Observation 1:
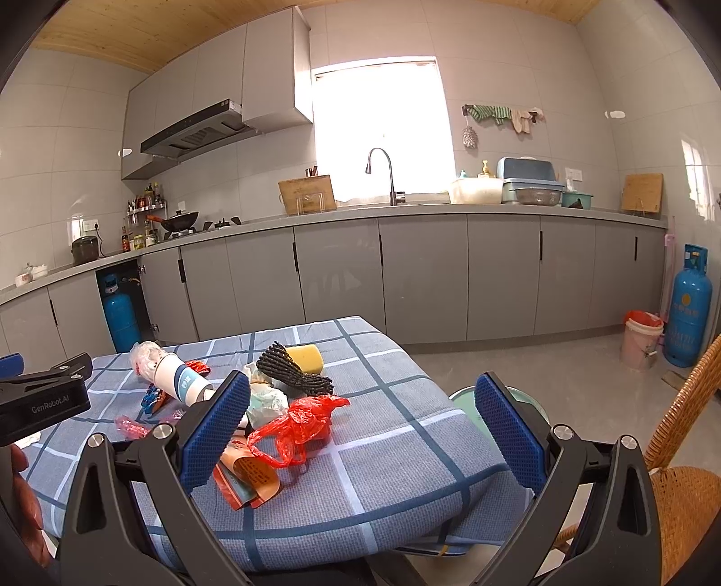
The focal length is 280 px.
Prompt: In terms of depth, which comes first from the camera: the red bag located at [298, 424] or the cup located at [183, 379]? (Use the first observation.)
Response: The red bag

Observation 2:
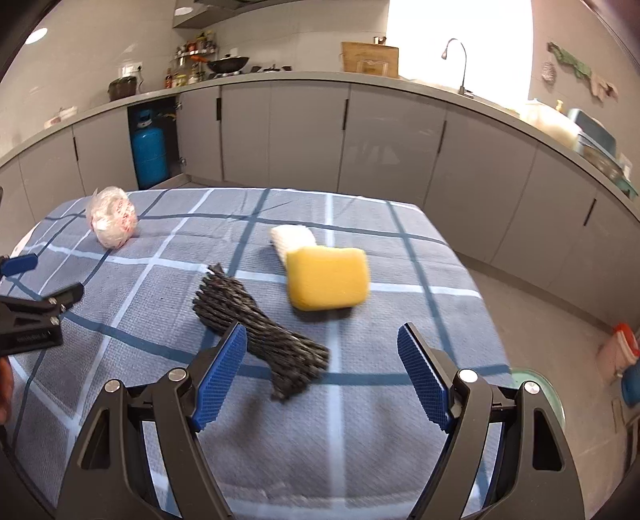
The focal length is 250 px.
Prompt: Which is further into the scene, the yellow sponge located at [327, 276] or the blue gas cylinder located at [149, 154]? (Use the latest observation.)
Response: The blue gas cylinder

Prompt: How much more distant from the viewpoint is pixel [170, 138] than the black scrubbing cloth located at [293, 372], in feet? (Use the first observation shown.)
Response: 3.3 feet

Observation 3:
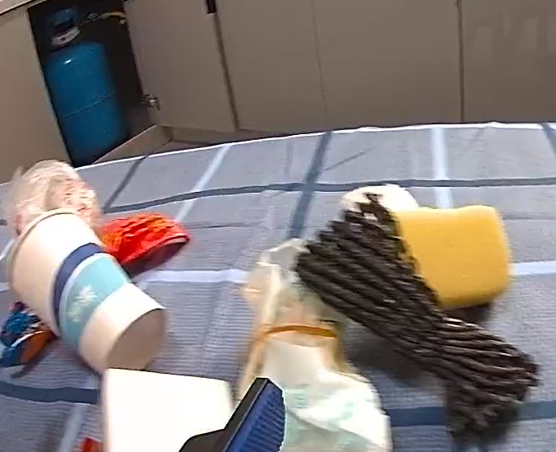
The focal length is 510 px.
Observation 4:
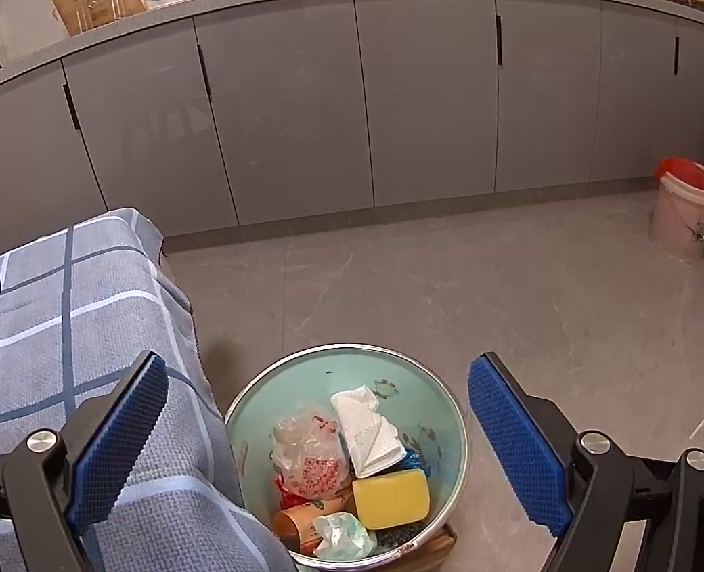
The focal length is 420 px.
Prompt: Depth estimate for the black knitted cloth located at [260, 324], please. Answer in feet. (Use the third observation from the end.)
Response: 0.6 feet

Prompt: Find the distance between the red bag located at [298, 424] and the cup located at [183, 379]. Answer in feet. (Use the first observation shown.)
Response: 0.7 feet

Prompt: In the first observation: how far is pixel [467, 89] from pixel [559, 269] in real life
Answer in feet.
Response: 4.5 feet

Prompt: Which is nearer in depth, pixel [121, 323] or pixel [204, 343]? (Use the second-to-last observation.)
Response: Pixel [121, 323]

